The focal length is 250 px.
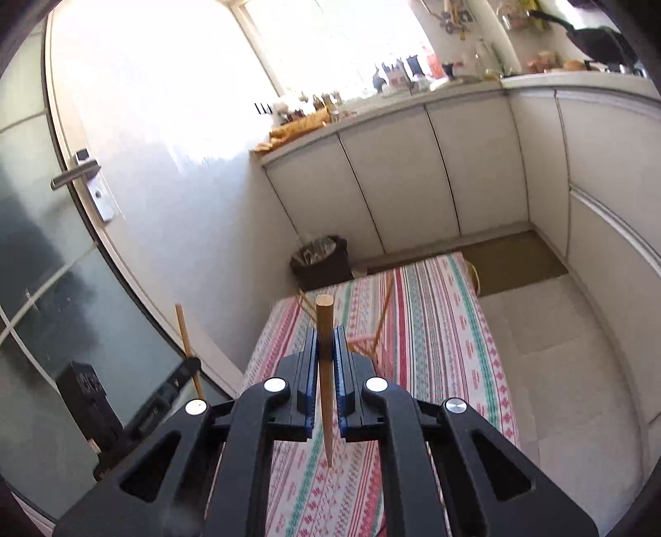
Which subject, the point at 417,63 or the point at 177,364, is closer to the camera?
the point at 177,364

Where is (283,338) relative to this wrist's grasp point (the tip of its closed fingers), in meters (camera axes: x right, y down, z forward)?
(-0.121, 0.145, 0.560)

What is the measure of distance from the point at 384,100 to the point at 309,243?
961 millimetres

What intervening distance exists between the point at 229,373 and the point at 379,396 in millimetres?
623

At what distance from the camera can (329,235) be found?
50.88 inches

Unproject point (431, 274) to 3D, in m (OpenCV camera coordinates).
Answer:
(0.284, 0.001, 0.646)

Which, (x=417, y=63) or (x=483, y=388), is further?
(x=417, y=63)

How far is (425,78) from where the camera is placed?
1045 mm

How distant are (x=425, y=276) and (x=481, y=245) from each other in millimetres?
700

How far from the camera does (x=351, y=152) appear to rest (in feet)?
3.348

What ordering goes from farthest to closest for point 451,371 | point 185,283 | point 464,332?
point 185,283, point 464,332, point 451,371

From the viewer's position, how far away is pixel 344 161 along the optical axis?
1050 mm

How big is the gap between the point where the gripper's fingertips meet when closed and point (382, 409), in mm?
66

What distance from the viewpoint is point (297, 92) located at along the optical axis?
136.8 centimetres

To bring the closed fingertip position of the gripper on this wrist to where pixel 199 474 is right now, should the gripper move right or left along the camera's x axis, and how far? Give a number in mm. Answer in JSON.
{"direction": "left", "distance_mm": 34}

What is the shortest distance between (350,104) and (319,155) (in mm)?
641

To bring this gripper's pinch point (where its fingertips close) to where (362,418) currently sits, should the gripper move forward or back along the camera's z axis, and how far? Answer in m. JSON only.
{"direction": "back", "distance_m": 0.065}

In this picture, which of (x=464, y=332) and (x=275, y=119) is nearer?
(x=464, y=332)

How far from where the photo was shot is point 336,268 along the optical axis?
112.0 cm

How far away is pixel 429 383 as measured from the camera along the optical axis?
0.411 metres

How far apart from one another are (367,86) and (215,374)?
1.714m

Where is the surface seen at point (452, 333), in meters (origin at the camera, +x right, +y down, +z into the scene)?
(0.264, 0.125, 0.474)

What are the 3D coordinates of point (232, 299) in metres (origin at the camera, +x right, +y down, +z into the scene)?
(-0.318, 0.087, 0.822)

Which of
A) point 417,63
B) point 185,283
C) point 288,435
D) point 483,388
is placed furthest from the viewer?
point 417,63

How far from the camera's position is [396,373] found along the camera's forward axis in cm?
46.4

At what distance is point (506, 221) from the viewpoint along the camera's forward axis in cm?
101.0

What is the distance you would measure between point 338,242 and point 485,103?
0.924 metres
